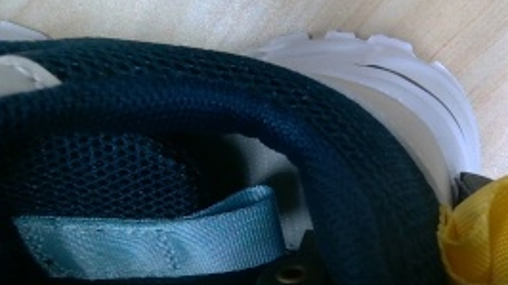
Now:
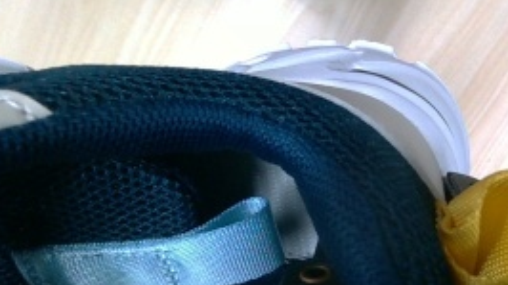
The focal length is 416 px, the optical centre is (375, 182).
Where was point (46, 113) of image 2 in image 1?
moved
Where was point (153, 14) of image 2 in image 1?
out of view
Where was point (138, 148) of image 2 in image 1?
on the gripper
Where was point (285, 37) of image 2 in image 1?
out of view
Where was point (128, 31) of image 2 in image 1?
out of view
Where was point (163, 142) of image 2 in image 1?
on the gripper
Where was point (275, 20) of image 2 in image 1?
out of view
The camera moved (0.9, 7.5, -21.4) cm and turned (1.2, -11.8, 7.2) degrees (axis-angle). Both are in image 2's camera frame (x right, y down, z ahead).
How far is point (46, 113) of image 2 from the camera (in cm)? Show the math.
In image 1: it moved, so can't triangulate
Depth ≈ 6.6 cm
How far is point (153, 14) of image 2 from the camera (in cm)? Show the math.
In image 1: out of view, so can't triangulate
Depth ≈ 34.7 cm
